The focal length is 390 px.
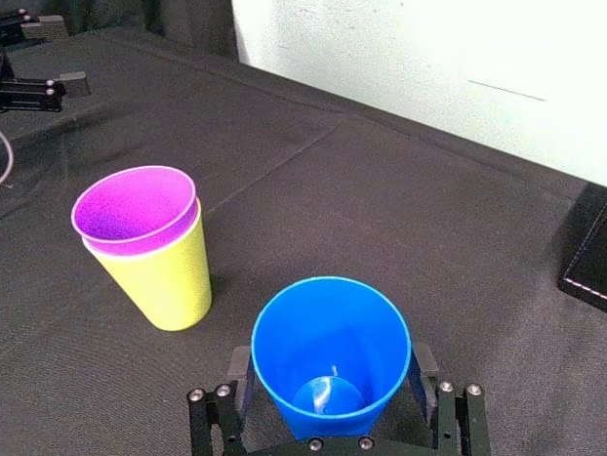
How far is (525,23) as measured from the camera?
1.773 feet

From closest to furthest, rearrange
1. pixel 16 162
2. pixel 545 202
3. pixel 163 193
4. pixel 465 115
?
pixel 163 193 → pixel 545 202 → pixel 16 162 → pixel 465 115

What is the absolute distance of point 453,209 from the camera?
1.094 feet

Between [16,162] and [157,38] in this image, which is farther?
[157,38]

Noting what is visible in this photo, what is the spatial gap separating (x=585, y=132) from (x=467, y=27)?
0.236 meters

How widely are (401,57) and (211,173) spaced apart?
0.488 meters

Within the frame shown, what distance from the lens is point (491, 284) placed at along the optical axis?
0.273 metres

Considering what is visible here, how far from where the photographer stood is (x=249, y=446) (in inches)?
7.87

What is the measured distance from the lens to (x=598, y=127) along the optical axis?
1.785 ft

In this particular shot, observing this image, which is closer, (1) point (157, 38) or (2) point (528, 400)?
(2) point (528, 400)

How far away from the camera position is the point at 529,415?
0.681 ft

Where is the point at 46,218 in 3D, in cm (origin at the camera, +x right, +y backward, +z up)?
(-22.9, -34.1, 0.9)

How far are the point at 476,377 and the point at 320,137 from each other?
11.41 inches

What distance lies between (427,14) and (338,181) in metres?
0.436

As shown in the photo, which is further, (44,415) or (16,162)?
(16,162)

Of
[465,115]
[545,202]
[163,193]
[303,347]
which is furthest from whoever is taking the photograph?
[465,115]

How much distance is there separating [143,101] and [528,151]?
0.598m

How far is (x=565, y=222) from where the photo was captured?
31.7 cm

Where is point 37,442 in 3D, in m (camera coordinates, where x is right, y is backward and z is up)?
(-0.143, -0.205, -0.116)

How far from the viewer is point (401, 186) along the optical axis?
1.177 feet

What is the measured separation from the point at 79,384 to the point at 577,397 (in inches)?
11.43

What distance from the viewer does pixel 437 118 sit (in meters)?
0.715

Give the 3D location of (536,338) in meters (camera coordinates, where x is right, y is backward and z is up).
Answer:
(0.149, -0.242, -0.071)
